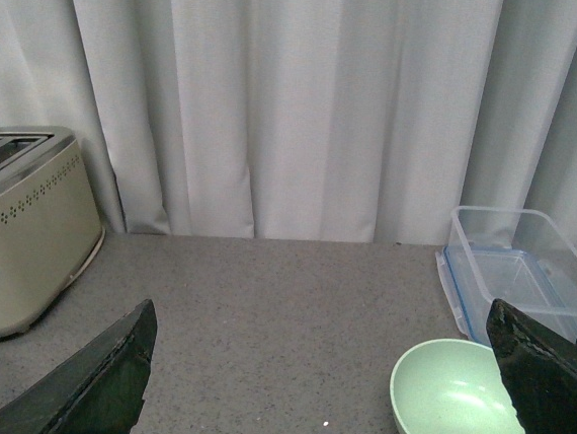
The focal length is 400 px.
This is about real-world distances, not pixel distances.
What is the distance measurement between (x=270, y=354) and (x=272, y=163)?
273 mm

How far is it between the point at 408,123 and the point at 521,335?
0.52m

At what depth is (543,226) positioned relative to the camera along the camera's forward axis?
577 mm

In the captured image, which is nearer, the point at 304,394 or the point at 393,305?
the point at 304,394

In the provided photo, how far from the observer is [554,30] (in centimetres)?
48.9

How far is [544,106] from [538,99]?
1.3 cm

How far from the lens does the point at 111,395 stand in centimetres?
7.8

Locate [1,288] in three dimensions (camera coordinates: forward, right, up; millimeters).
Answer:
(432, -316, -79)

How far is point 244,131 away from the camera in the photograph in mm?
566

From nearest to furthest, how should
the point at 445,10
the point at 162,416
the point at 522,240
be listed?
the point at 162,416, the point at 445,10, the point at 522,240

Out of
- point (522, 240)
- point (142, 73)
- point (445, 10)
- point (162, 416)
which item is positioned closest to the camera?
point (162, 416)

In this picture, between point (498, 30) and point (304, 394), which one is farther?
point (498, 30)

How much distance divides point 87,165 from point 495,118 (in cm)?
60.0

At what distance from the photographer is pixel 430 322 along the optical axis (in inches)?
19.49

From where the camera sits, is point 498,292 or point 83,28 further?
point 498,292

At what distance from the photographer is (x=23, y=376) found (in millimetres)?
420

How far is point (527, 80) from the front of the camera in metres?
0.53

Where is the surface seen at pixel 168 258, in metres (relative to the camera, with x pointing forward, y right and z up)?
(0.611, -0.183, -0.063)

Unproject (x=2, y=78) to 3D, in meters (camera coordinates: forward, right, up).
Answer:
(0.550, -0.399, 0.193)

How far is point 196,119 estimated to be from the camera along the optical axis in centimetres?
54.6

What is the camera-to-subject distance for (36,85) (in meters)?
0.54

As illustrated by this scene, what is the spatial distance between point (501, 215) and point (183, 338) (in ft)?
1.60

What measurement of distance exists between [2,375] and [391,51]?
23.19 inches
